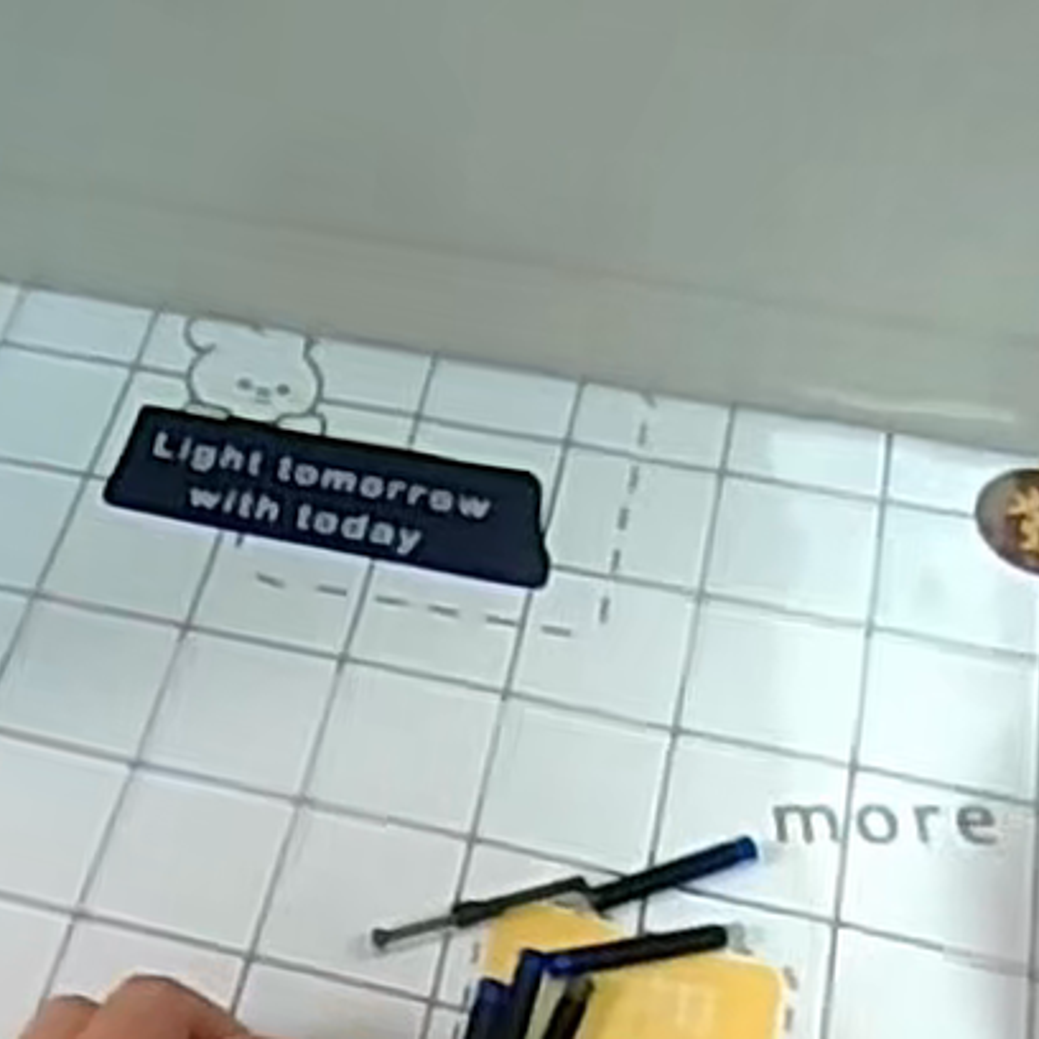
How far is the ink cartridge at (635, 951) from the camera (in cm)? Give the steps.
Edges: (544, 967), (730, 934)
Actual size: about 4.8 cm
Size in the image = sqrt((730 - 544)^2 + (967 - 934)^2) = 189 px
Focal length: about 1880 px
Depth = focal length * actual size / size in the image = 1880 * 4.8 / 189 = 47.7 cm
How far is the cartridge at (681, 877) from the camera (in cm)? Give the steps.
Edges: (588, 903), (760, 844)
Actual size: about 4.8 cm
Size in the image = sqrt((760 - 588)^2 + (903 - 844)^2) = 182 px
Depth = focal length * actual size / size in the image = 1880 * 4.8 / 182 = 49.6 cm
